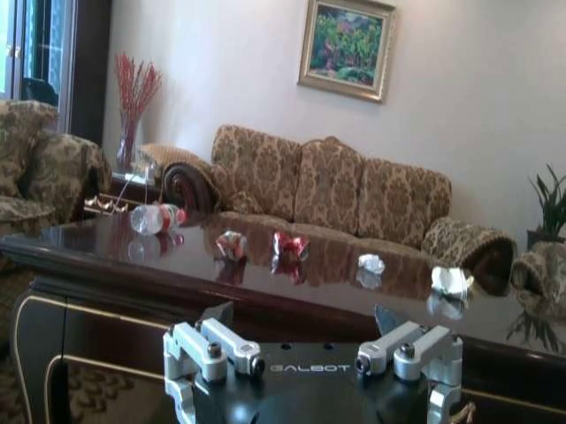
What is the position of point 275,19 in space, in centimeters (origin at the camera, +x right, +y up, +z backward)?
(-10.1, 134.2, -260.7)

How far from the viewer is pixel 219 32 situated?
262.7cm

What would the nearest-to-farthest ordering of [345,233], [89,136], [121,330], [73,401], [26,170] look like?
[121,330] → [73,401] → [26,170] → [345,233] → [89,136]

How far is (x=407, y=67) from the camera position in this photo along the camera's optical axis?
2.598 m

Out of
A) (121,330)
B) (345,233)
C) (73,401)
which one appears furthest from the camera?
(345,233)

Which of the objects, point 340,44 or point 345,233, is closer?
point 345,233

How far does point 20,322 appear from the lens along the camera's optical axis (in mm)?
636

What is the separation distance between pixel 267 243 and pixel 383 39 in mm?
2231

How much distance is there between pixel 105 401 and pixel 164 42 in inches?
94.73

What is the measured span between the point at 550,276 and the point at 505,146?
4.727ft

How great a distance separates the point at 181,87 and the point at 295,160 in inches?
47.86

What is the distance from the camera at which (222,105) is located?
8.741ft

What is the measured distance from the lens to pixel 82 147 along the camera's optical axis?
1.334 meters

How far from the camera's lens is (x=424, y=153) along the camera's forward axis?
263.2 cm

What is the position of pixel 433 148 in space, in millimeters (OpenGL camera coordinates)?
(1352, 464, -2627)

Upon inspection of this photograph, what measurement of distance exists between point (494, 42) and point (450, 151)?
80.9 centimetres

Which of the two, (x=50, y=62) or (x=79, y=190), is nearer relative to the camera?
(x=79, y=190)

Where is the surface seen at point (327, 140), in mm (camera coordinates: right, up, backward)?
(360, 495, -2514)

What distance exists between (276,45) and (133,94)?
1.309 m

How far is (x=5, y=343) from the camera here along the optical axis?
1073 millimetres

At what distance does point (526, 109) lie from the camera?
257.8 cm

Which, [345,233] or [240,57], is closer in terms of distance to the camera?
[345,233]

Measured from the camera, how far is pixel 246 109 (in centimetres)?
266.1
